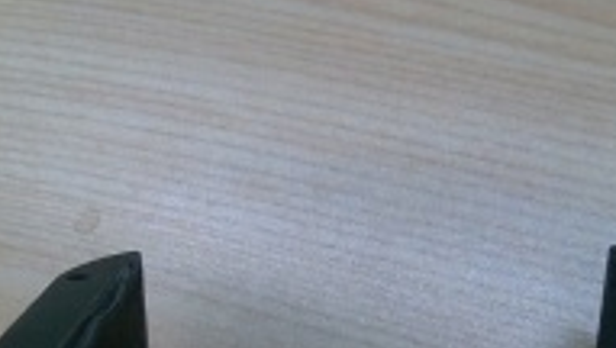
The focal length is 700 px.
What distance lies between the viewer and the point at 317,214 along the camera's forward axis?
128mm

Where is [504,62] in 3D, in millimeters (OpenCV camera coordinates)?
(38, -21, 139)

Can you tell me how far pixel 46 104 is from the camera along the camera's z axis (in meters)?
0.15

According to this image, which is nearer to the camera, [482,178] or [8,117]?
[482,178]

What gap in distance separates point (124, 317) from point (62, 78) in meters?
0.09

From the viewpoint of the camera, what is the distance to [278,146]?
0.14 m

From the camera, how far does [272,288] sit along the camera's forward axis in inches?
4.78

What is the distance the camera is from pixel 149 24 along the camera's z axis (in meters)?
0.16

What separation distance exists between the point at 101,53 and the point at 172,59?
0.057 feet

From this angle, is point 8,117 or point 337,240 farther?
point 8,117

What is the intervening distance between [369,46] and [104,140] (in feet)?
0.19

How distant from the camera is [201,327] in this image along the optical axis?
119 mm

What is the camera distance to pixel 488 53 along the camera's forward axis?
0.14m

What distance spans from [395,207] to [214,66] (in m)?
0.05

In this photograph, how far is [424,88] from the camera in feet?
0.46

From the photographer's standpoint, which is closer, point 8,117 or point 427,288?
point 427,288

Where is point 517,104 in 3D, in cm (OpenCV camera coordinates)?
(4.0, -1.3, 13.4)

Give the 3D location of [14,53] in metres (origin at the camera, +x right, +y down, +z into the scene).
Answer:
(-0.067, -0.027, 0.163)

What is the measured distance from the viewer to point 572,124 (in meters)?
0.13

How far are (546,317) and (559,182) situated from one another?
0.03 metres
